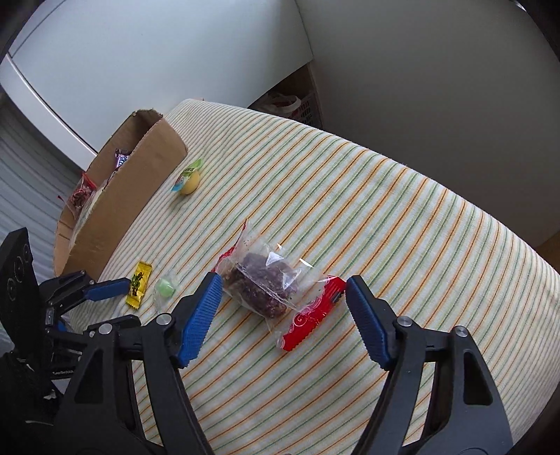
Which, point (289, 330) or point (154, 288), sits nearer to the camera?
point (289, 330)

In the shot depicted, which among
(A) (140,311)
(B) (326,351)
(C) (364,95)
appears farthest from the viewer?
(C) (364,95)

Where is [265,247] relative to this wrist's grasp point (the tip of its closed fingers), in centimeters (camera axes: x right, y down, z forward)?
(-1.1, -2.0, 0.9)

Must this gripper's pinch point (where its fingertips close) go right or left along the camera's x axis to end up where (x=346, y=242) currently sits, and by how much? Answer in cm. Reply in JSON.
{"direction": "right", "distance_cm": 4.3}

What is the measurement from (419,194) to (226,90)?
1.532 ft

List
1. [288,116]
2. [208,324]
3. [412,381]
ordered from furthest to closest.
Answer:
[288,116] → [208,324] → [412,381]

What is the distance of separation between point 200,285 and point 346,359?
0.314 feet

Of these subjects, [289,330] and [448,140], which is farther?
[448,140]

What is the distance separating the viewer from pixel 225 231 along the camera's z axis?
0.175 meters

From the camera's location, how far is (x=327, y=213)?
0.501 ft

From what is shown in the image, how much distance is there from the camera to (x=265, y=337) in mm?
128

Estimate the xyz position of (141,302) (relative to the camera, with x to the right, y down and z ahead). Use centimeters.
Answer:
(-13.7, 7.9, 16.9)

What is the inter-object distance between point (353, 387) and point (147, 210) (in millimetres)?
268

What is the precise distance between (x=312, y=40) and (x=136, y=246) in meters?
0.669

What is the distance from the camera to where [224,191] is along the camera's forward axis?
0.193 metres

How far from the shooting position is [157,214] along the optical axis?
21.4 cm

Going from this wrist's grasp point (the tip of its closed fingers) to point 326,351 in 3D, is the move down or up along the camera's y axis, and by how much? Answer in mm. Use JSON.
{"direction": "down", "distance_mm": 44}

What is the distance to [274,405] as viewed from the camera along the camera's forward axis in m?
0.104

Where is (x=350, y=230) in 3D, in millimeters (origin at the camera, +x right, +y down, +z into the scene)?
(47, 6, 142)

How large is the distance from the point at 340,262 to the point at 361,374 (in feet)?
0.247

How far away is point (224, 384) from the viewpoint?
11.9cm

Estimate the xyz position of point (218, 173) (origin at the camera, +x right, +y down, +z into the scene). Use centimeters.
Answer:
(-6.2, -4.8, 20.6)

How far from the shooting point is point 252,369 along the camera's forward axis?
0.393 ft

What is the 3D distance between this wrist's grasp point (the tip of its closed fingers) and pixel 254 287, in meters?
0.018

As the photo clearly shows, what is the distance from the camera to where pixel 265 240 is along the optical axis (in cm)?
15.7

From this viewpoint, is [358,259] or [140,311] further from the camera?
[140,311]

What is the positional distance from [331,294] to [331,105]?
2.389ft
